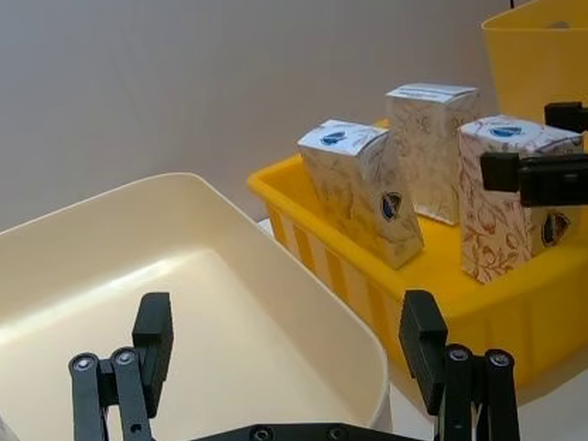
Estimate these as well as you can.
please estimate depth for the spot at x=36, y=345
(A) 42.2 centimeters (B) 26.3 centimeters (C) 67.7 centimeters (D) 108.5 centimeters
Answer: (A)
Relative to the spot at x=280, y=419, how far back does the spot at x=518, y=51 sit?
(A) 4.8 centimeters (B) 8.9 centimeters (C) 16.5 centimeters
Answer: (C)
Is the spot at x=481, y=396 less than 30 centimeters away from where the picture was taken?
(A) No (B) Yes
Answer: (B)
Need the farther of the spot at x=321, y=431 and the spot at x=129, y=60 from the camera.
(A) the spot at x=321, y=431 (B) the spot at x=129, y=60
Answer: (B)
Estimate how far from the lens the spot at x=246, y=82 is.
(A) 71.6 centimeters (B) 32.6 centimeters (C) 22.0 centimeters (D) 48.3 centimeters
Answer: (D)
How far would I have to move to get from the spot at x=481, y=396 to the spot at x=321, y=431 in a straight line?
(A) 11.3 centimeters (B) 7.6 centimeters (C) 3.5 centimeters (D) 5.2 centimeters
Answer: (D)
